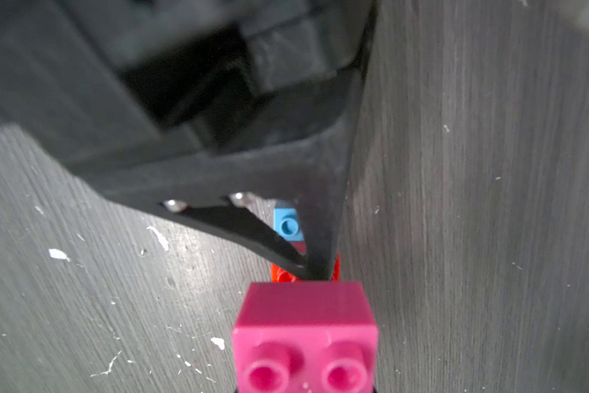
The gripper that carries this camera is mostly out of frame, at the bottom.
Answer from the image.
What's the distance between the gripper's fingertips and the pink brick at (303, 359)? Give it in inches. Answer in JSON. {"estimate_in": 1.7}
